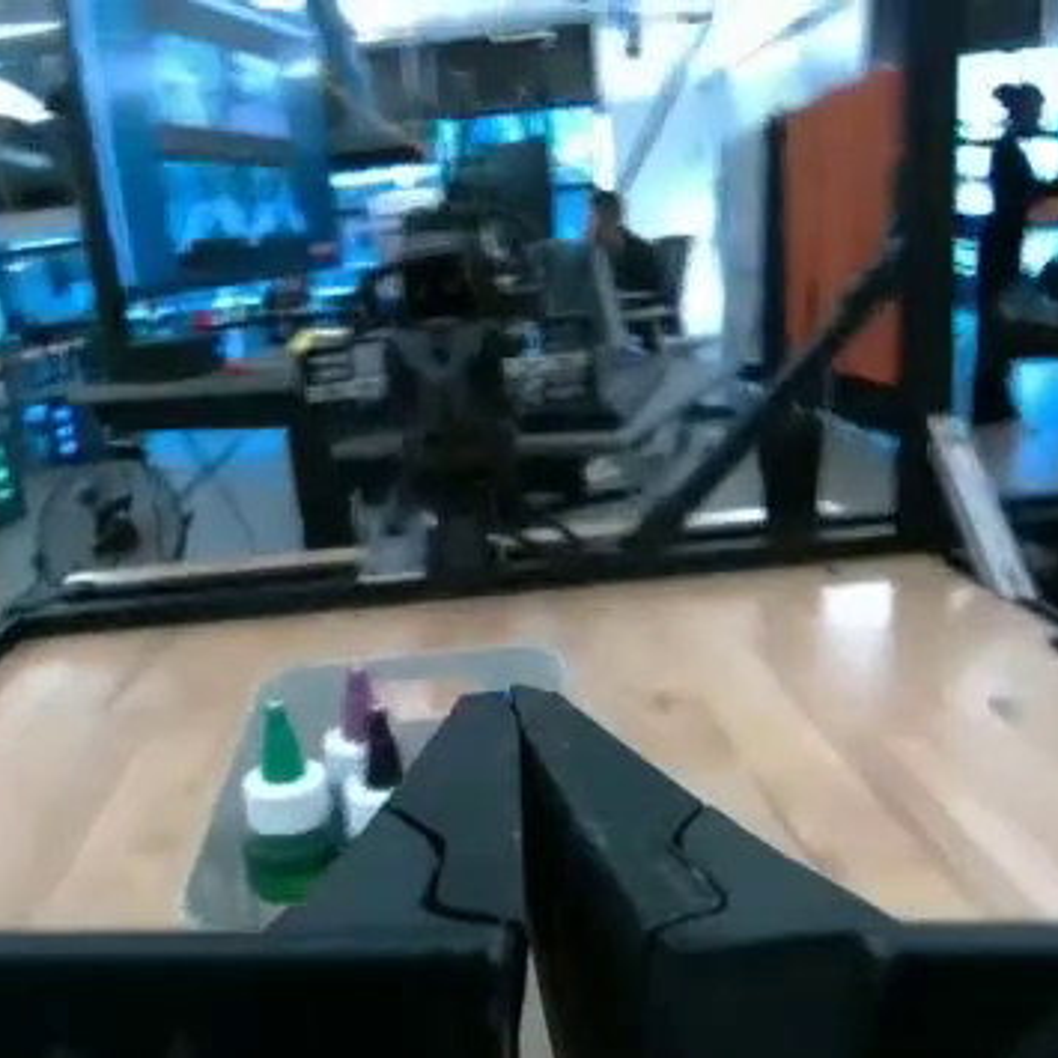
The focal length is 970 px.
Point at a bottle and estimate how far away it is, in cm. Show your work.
Position in the image: (293, 844)
Edge pixels: (246, 804), (332, 800)
Apparent span = √((332 − 246)² + (804 − 800)²) = 86 px
Actual span ≈ 2.8 cm
Depth = focal length × actual span ÷ apparent span = 970 × 2.8 ÷ 86 = 31.6 cm
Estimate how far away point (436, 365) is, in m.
0.567
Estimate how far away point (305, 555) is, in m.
0.906
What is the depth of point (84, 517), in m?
3.602
